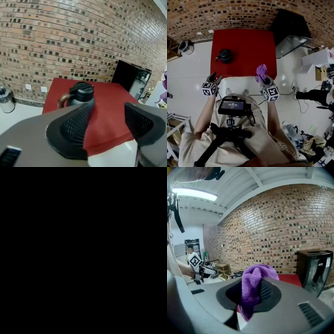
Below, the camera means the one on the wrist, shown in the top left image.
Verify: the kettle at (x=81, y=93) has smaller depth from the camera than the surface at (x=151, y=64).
Yes
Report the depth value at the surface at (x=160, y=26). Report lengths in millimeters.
Somewhere near 632 mm.
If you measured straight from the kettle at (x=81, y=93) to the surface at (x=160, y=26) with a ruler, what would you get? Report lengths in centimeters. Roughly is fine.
They're about 208 cm apart.
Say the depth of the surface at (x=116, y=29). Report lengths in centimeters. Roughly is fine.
71 cm.
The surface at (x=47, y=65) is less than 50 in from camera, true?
Yes
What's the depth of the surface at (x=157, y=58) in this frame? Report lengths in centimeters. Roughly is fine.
I'd say 111 cm.
